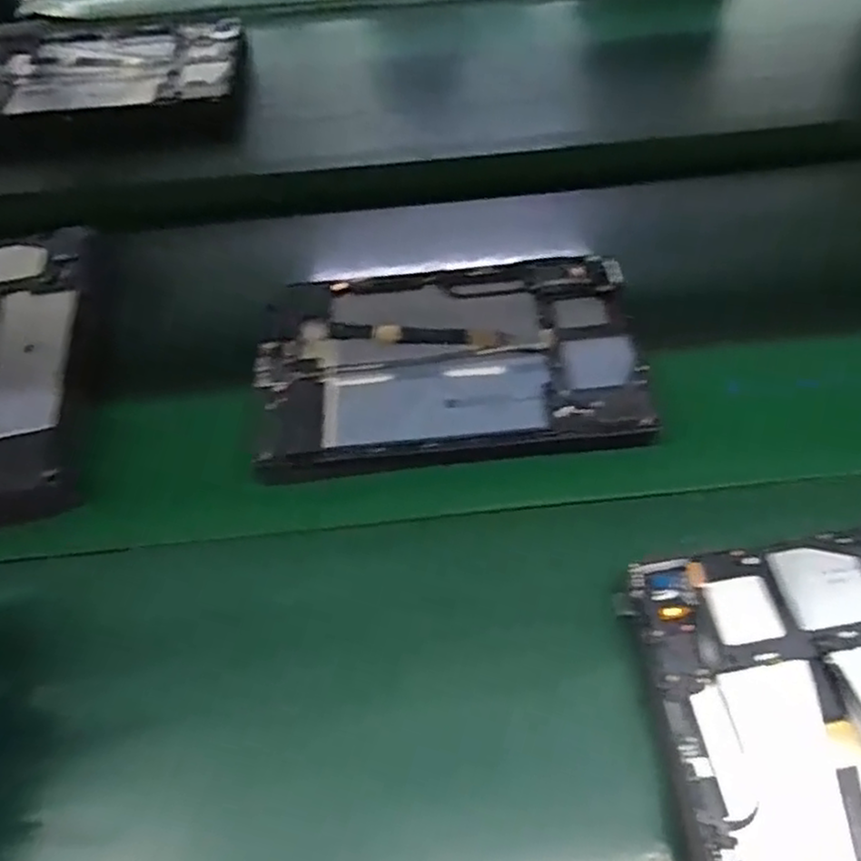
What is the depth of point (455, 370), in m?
0.460
